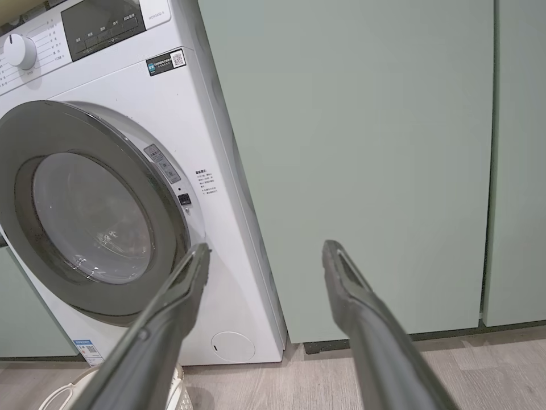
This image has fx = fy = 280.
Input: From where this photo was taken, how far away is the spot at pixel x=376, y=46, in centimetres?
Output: 42.3 cm or so.
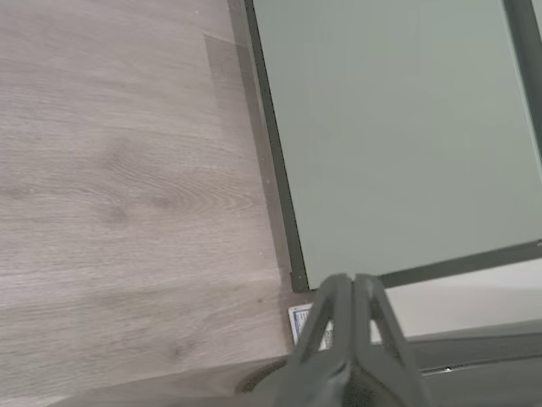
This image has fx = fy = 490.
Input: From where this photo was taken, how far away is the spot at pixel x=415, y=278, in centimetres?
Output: 57.6 cm or so.
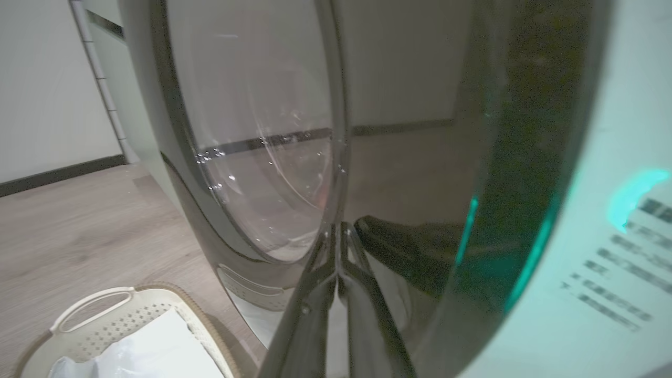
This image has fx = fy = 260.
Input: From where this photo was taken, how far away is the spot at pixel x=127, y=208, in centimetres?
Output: 80.1 cm or so.
